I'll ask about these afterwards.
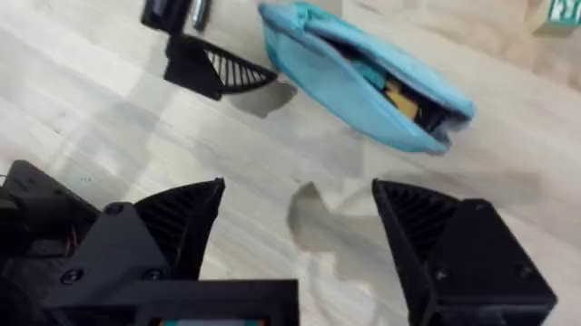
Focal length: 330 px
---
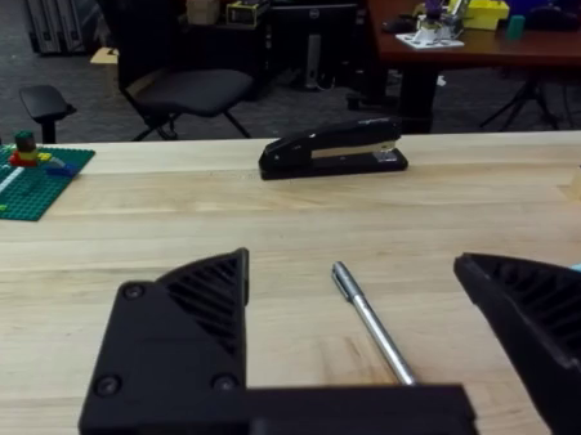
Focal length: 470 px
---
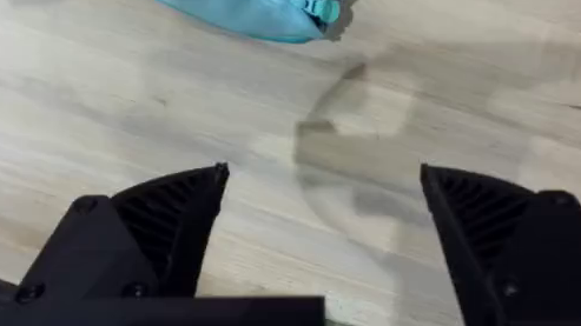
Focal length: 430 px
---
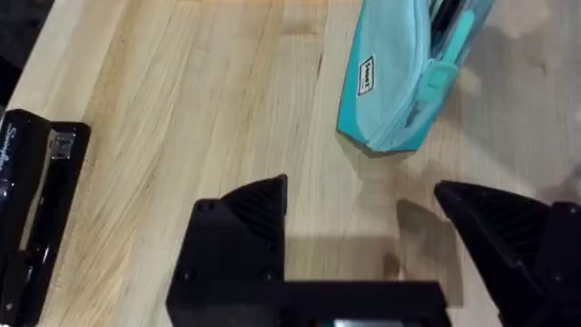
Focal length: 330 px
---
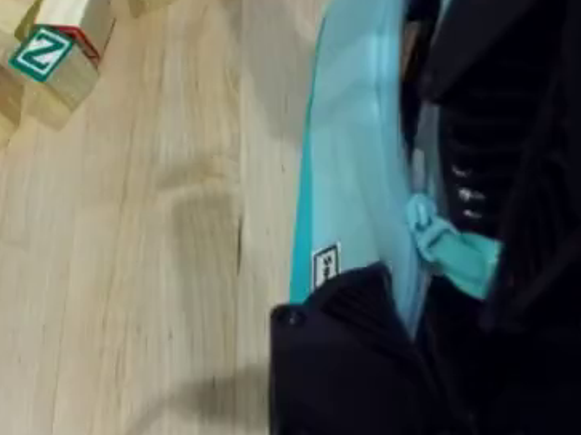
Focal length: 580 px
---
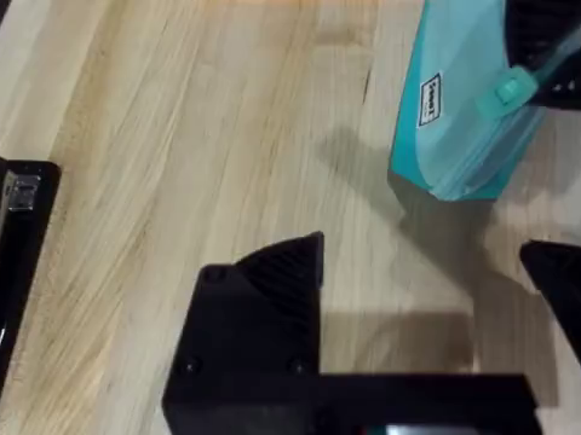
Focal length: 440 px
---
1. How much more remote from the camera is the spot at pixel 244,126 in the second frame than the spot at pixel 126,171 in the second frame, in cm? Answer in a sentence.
From the viewpoint, the spot at pixel 244,126 in the second frame is farther than the spot at pixel 126,171 in the second frame by approximately 215.3 cm.
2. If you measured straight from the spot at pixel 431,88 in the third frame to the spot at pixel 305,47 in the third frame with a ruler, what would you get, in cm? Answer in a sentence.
From the spot at pixel 431,88 in the third frame to the spot at pixel 305,47 in the third frame it is 11.7 cm.
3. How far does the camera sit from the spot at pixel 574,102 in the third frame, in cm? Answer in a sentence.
The estimated depth of the spot at pixel 574,102 in the third frame from the camera is 35.1 cm.
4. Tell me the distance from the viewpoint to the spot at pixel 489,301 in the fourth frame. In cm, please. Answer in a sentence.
The camera sees the spot at pixel 489,301 in the fourth frame at a depth of 25.6 cm.
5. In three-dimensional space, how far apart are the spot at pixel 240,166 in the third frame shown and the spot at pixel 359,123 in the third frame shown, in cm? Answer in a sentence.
Going straight from the spot at pixel 240,166 in the third frame shown to the spot at pixel 359,123 in the third frame shown covers 12.1 cm.
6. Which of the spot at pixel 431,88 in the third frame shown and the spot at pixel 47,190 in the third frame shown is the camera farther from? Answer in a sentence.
Of the spot at pixel 431,88 in the third frame shown and the spot at pixel 47,190 in the third frame shown, the more distant from the viewpoint is the spot at pixel 47,190 in the third frame shown.
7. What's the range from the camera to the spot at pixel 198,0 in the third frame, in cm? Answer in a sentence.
The spot at pixel 198,0 in the third frame appears at a camera distance of 33.3 cm.
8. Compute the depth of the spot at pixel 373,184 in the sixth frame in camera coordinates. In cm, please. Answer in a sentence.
In camera coordinates, the spot at pixel 373,184 in the sixth frame has a depth of 30.3 cm.
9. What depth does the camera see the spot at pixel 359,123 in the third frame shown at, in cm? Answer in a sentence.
The image puts the spot at pixel 359,123 in the third frame shown at a depth of 38.6 cm.
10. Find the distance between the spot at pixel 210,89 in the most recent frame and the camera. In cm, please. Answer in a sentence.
The z-distance from the camera to the spot at pixel 210,89 in the most recent frame is 34.7 cm.
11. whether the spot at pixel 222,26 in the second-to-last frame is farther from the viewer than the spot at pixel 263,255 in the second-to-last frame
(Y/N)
Y
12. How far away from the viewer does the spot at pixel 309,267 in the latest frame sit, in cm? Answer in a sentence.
The distance between the camera and the spot at pixel 309,267 in the latest frame comes out to 17.5 cm.
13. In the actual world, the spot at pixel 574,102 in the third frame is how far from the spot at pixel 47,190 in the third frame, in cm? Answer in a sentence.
The vector from the spot at pixel 574,102 in the third frame to the spot at pixel 47,190 in the third frame has a length of 50.3 cm.
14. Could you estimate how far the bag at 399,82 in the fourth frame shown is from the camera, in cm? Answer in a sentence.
The z-distance from the camera to the bag at 399,82 in the fourth frame shown is 23.2 cm.
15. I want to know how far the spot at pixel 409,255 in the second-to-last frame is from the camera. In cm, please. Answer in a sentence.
The distance between the lens and the spot at pixel 409,255 in the second-to-last frame is 18.4 cm.
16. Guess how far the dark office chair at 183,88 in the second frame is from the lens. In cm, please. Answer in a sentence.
The camera is separated from the dark office chair at 183,88 in the second frame by 196.7 cm.
